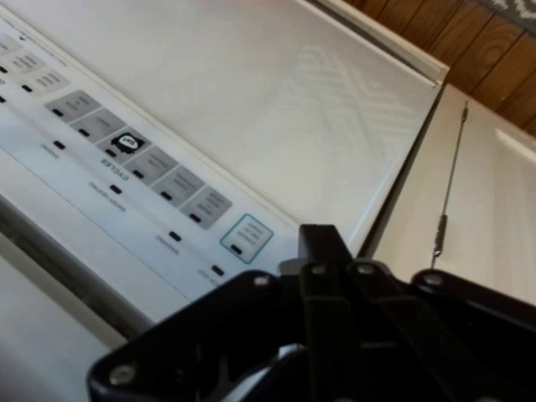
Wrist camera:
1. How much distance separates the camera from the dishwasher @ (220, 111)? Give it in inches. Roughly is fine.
Looks like 11 inches.
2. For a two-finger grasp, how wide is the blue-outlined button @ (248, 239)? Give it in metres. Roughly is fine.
Around 0.02 metres, I'd say.
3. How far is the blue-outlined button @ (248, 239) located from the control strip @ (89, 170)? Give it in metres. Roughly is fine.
I'd say 0.08 metres.
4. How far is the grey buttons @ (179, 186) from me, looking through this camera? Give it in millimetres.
206 millimetres.
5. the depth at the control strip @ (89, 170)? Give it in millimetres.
194 millimetres from the camera.
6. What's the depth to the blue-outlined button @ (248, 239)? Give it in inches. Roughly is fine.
8 inches or so.
